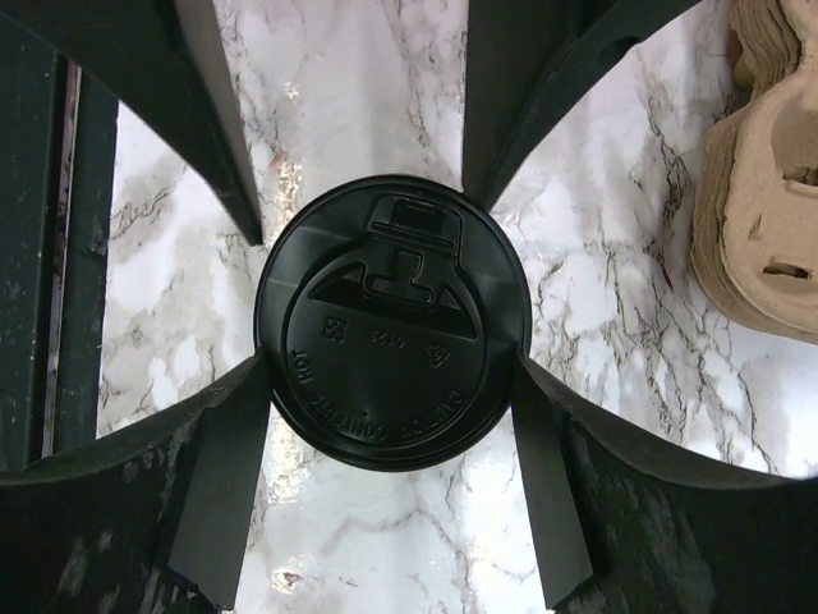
(1) What's the actual width across the round black sip lid? Roughly is fine.
Solution: 0.07 meters
